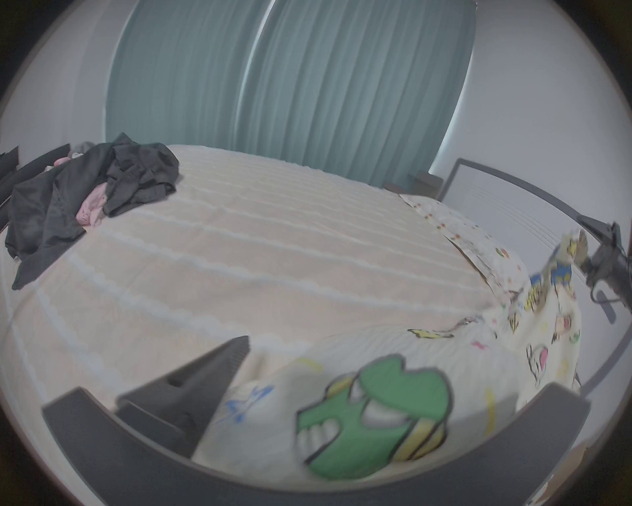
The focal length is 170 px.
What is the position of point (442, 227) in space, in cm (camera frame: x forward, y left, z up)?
(62.3, -54.7, 10.9)

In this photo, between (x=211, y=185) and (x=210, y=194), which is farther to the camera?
(x=211, y=185)

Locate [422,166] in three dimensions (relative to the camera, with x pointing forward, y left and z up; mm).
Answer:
(1283, -978, 781)

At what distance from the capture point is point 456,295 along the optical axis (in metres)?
0.282

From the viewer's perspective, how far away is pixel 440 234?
59.4 centimetres

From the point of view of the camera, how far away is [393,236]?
0.429 metres

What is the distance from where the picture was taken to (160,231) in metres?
0.207

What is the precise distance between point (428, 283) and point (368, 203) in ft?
1.413

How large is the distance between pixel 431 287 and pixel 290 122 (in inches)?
52.87

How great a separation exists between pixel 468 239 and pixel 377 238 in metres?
0.427

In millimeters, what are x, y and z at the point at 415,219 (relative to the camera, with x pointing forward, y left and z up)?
(661, -435, 144)

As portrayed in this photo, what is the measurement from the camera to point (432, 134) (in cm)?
109.6

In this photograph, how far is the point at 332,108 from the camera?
39.73 inches

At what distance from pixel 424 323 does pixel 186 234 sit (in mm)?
368

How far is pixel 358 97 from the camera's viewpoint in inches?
37.58

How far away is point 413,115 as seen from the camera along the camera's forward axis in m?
1.024

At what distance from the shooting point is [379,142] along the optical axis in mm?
1165

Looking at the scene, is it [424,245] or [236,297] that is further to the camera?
[424,245]

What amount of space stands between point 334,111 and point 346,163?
41.8cm

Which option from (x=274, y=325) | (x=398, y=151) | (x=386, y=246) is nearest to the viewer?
(x=274, y=325)

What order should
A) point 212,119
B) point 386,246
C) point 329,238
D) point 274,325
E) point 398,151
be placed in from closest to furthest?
point 274,325, point 329,238, point 386,246, point 212,119, point 398,151

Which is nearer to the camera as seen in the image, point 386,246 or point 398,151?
point 386,246

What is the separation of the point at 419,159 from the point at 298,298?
168.4 cm
